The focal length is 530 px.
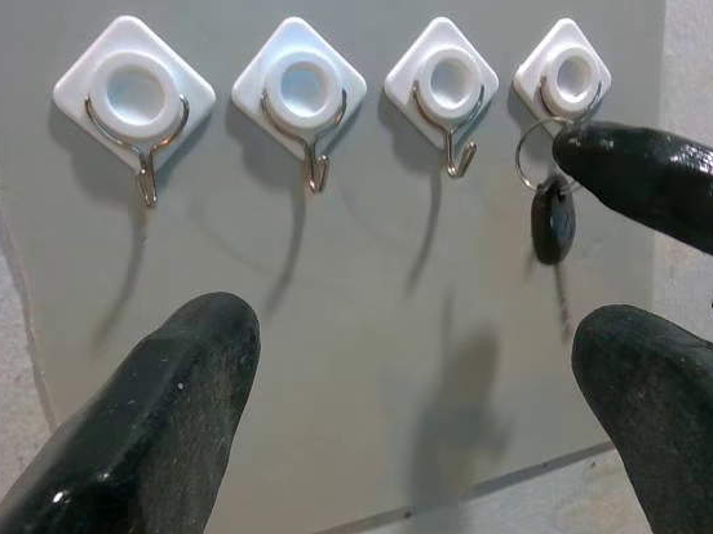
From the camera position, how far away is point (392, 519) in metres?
0.270

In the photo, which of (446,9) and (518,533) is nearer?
(446,9)

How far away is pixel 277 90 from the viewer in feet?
0.655

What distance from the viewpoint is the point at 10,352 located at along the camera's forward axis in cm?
20.5

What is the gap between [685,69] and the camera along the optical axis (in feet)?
0.909

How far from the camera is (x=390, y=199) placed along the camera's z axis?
0.231 meters

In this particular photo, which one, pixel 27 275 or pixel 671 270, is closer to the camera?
pixel 27 275

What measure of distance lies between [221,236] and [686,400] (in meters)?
0.179

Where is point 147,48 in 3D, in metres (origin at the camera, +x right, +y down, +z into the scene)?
(-0.073, -0.077, 0.188)

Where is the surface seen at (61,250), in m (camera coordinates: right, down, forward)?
(-0.110, -0.006, 0.200)

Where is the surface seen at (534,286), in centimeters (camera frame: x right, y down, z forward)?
(9.1, 1.0, 26.3)

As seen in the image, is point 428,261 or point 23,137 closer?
point 23,137

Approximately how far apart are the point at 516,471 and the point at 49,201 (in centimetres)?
26.3

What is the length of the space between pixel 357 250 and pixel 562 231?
10.3 cm

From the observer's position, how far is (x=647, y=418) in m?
0.076

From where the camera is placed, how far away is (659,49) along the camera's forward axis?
0.263 m

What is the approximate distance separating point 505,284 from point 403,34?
12.6 cm

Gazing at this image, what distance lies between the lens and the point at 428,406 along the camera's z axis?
0.259 metres

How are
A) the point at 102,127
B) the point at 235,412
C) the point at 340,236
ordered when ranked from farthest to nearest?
the point at 340,236, the point at 102,127, the point at 235,412

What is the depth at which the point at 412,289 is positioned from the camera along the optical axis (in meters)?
0.245

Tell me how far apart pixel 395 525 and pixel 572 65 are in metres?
0.246

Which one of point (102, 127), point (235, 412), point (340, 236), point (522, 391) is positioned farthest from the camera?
point (522, 391)
